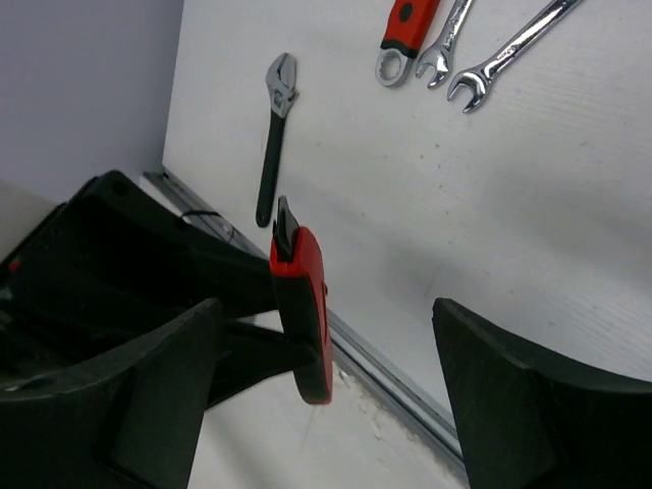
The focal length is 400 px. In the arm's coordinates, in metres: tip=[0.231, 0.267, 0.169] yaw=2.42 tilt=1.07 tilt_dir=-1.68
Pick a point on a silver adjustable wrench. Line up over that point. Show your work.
Silver adjustable wrench: pixel (281, 73)
Spot straight below the gripper: (515, 272)
Error right in the image ≈ -0.233 m
Error up in the image ≈ 0.195 m
Image right, in the arm's axes = (cos(yaw), sin(yaw)) = (cos(2.42), sin(2.42)) = (-0.751, 0.661)
Image up, in the arm's axes = (-sin(yaw), cos(yaw)) = (-0.661, -0.751)
Move = error right × image right + error up × image up = -0.233 × (-0.751, 0.661) + 0.195 × (-0.661, -0.751) = (0.046, -0.300) m
New position = tip + move = (0.231, 0.267) + (0.046, -0.300) = (0.277, -0.033) m
Distance to move = √(0.046² + (-0.300)²) = 0.304 m
Already lined up (within 0.02 m)? 0.304 ≥ 0.02, so no
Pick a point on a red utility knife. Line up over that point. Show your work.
Red utility knife: pixel (411, 15)
Spot straight below the gripper: (515, 272)
Error right in the image ≈ -0.071 m
Error up in the image ≈ 0.194 m
Image right, in the arm's axes = (cos(yaw), sin(yaw)) = (cos(2.42), sin(2.42)) = (-0.751, 0.661)
Image up, in the arm's axes = (-sin(yaw), cos(yaw)) = (-0.661, -0.751)
Move = error right × image right + error up × image up = -0.071 × (-0.751, 0.661) + 0.194 × (-0.661, -0.751) = (-0.075, -0.193) m
New position = tip + move = (0.231, 0.267) + (-0.075, -0.193) = (0.156, 0.074) m
Distance to move = √((-0.075)² + (-0.193)²) = 0.207 m
Already lined up (within 0.02 m)? 0.207 ≥ 0.02, so no
